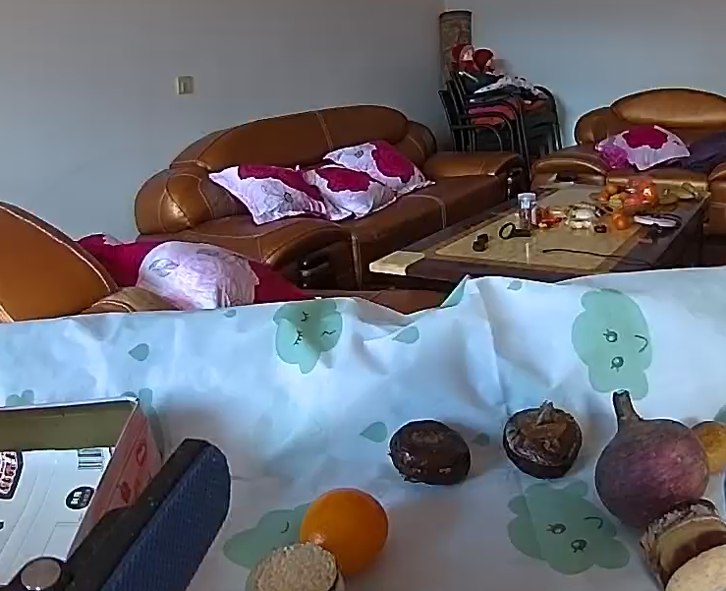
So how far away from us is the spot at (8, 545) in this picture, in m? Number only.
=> 0.263
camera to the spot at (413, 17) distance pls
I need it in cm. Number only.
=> 417.5
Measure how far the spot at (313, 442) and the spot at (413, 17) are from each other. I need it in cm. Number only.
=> 442.7
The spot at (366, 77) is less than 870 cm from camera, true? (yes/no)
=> Yes
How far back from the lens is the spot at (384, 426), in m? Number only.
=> 0.317
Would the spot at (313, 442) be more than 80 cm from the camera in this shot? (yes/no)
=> No
